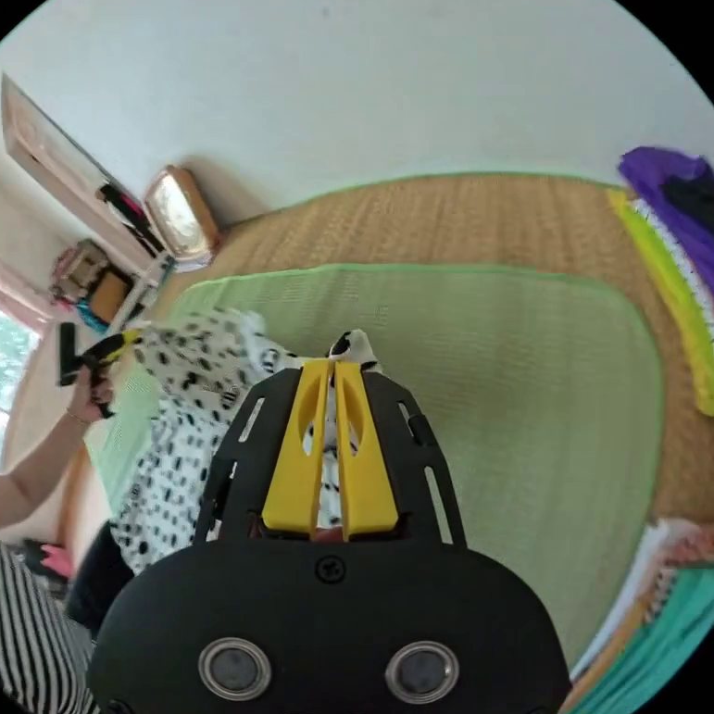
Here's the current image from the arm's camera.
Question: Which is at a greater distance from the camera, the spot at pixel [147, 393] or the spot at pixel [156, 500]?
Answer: spot at pixel [147, 393]

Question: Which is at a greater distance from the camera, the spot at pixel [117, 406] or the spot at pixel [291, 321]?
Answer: spot at pixel [117, 406]

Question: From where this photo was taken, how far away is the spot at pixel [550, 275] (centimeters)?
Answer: 27.3

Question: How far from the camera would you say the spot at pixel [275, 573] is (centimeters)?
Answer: 4.0

